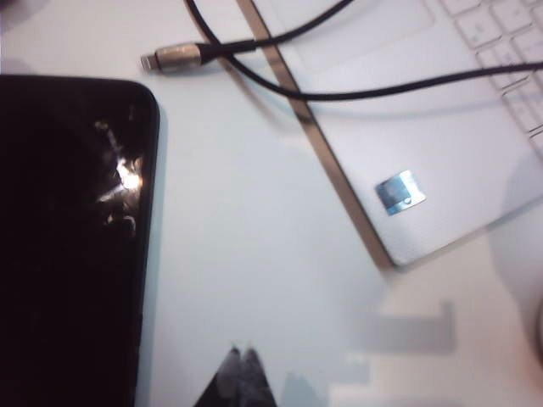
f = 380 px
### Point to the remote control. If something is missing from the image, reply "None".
None

### Find the white laptop and give the pixel. If something is missing from the image, reply "None".
[407, 144]

### Pixel [40, 246] — depth?
The camera is 14.7 centimetres from pixel [40, 246].

